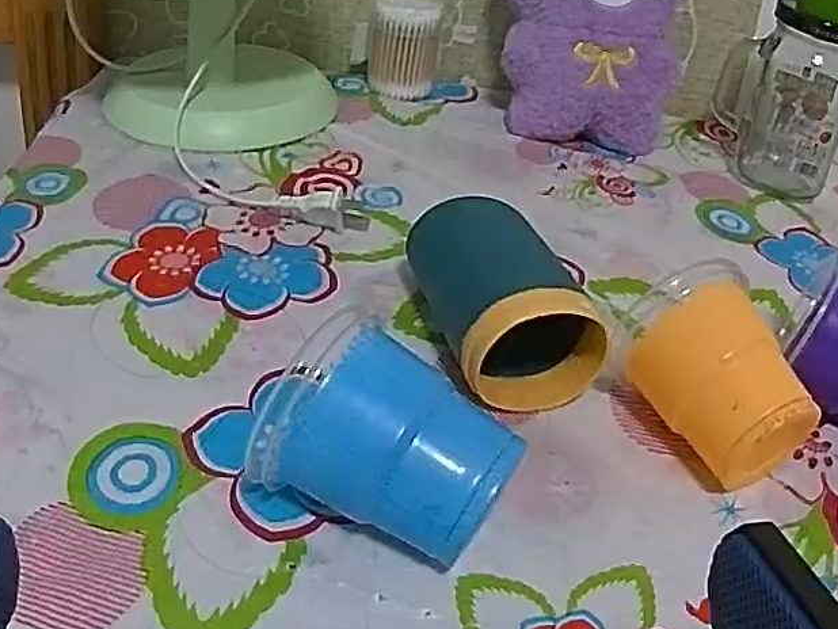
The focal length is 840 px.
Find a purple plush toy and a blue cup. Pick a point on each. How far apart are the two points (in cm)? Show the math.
Purple plush toy: at (595, 7), depth ≈ 56.6 cm
Blue cup: at (383, 441), depth ≈ 27.5 cm
Difference across the image ≈ 29.9 cm
Depth difference = 56.6 - 27.5 = 29.1 cm
Total distance = √(difference across the image² + depth difference²) = √(29.9² + 29.1²) = 41.7 cm
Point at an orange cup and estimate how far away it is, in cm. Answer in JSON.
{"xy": [724, 381], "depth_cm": 31.9}
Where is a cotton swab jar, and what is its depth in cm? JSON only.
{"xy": [408, 44], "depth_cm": 64.2}
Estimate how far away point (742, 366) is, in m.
0.319
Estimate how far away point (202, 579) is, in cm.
28.2
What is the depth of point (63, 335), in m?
0.387
